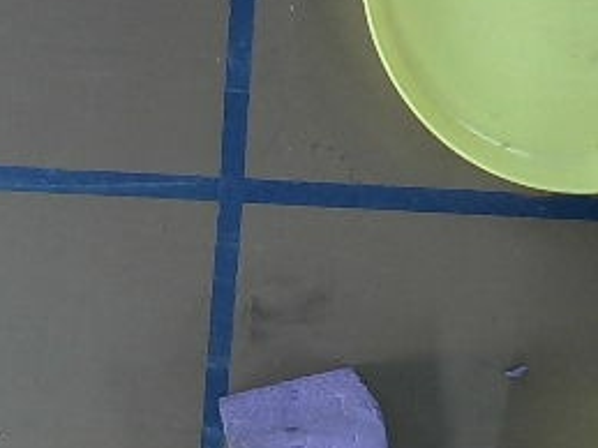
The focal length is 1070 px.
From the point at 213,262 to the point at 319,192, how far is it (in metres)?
0.052

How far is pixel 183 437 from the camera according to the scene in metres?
0.448

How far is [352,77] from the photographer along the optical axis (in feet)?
1.447

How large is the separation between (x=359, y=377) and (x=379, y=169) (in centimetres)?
8.8

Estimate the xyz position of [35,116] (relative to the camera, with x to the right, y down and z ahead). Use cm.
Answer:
(-10.5, -4.3, 42.5)

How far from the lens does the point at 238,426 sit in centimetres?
40.7

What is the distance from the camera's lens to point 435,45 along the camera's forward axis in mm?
442

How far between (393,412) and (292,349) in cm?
5.2

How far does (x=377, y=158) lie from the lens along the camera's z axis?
1.463 ft

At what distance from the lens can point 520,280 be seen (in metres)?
0.460

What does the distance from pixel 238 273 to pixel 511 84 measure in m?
0.131

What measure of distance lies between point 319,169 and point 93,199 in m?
0.093

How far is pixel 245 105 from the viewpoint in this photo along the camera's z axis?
1.431 feet

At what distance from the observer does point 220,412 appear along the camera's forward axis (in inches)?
16.86

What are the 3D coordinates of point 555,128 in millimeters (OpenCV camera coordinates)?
(101, -37, 451)

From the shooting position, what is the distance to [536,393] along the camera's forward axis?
0.467m

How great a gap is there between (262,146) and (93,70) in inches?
2.90

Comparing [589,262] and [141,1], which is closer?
[141,1]

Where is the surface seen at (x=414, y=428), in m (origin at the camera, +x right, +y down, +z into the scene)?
(0.050, 0.088, 0.461)
